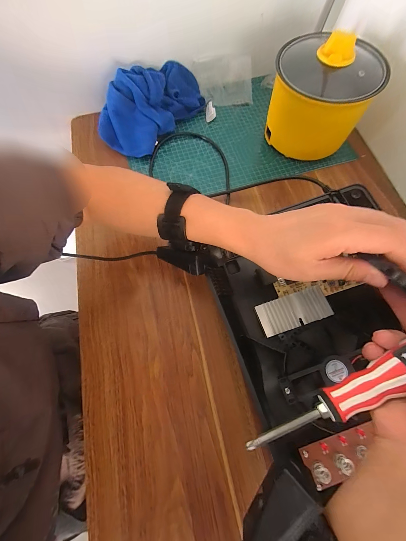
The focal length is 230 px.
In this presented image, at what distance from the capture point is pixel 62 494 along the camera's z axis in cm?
32.7

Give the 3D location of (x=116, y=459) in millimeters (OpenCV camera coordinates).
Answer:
(-110, 241, 290)

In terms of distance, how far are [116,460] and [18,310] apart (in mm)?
222

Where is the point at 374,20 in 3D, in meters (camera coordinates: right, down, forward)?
(0.335, -0.488, 0.444)

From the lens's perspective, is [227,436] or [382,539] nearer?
[382,539]

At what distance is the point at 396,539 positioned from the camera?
0.132 metres

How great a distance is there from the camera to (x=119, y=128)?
0.455m

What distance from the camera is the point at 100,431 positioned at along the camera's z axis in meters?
0.301

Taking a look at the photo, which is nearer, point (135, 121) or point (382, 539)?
point (382, 539)

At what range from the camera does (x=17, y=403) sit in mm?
210

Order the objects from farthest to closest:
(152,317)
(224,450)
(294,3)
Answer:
(294,3) → (152,317) → (224,450)

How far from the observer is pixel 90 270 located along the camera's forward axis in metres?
0.383

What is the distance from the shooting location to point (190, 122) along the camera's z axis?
49.6cm

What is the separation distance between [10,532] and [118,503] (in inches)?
5.21

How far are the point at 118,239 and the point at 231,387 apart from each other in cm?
30.3

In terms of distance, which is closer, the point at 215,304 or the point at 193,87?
the point at 215,304

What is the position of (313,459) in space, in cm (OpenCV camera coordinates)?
(12.2, 20.8, 25.1)

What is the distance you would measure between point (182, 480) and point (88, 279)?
1.024ft

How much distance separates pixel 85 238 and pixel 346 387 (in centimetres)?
42.3

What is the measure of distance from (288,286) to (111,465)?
1.092ft

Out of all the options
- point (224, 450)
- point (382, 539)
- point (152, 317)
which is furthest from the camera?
point (152, 317)

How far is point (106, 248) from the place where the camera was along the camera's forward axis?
41.2cm

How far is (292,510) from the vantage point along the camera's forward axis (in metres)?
0.155
